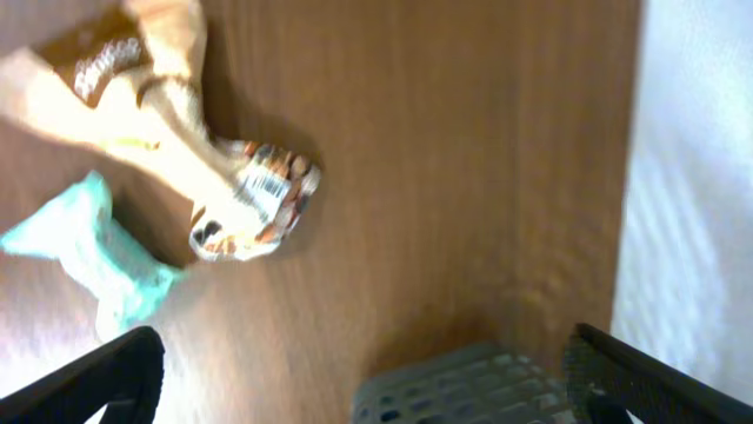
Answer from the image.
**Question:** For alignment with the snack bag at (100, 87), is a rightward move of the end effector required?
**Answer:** no

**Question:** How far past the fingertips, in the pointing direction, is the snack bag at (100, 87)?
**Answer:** 201 mm

